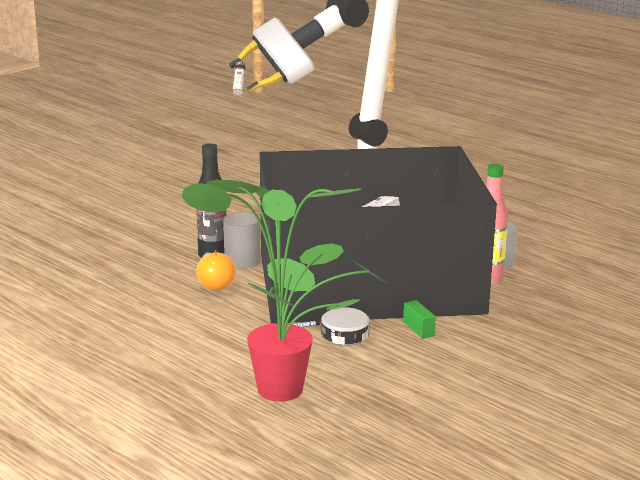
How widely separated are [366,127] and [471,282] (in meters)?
0.668

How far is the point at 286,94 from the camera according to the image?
3.387 m

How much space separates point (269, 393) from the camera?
1.877 metres

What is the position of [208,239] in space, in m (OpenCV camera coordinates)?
(-0.222, -0.001, 2.348)

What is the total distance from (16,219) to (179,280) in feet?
1.582

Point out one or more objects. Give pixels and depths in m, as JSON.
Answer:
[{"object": "can", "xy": [345, 326], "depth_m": 2.040}, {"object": "mug", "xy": [242, 239], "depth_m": 2.303}]

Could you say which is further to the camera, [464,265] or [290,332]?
[464,265]

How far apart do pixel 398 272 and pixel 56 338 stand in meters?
0.615

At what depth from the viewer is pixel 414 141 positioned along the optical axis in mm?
3026

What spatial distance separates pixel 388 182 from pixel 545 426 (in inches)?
27.51

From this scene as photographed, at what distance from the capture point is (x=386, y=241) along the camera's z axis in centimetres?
207.8

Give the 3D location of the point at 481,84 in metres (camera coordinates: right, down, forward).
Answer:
(0.479, -0.461, 3.494)

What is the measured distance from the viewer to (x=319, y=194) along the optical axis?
5.501 feet

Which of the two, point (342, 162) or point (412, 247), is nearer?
point (412, 247)

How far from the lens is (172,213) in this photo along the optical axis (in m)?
2.581

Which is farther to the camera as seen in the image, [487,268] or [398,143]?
[398,143]

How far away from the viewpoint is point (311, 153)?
231.0 centimetres

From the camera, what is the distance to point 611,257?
2.391 metres
